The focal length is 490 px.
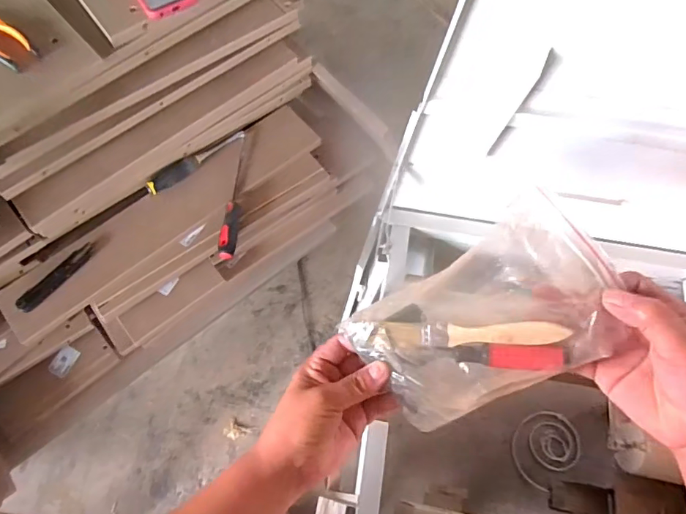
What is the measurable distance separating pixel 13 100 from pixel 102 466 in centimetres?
100.7

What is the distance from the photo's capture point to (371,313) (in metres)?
0.411

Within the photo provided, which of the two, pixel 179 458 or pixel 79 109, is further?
pixel 179 458

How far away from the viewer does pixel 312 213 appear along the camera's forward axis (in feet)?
3.368

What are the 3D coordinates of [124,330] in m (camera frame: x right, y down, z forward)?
(-0.402, 0.135, 0.841)

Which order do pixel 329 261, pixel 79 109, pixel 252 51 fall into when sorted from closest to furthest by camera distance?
pixel 79 109
pixel 252 51
pixel 329 261

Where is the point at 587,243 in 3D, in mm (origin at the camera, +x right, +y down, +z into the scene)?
(178, -9, 389)

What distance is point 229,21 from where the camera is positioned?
0.805m

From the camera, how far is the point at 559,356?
38.1 centimetres

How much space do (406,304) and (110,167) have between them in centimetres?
62.8

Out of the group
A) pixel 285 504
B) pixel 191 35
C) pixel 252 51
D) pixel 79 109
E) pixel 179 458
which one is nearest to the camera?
pixel 285 504

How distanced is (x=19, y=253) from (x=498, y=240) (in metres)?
0.796

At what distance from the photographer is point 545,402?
1.400 m

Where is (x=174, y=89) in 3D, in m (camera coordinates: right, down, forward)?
(-0.290, -0.283, 0.814)

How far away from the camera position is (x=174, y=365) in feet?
4.472

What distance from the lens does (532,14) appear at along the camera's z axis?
1.346 feet

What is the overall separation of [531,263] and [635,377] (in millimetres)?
111

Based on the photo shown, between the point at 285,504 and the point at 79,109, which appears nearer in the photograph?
the point at 285,504

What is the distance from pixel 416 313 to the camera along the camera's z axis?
0.401 metres

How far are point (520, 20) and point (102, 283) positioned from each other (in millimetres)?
755

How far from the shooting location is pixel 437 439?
1.381 meters

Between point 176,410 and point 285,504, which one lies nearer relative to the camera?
point 285,504

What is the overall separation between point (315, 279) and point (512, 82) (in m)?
1.077
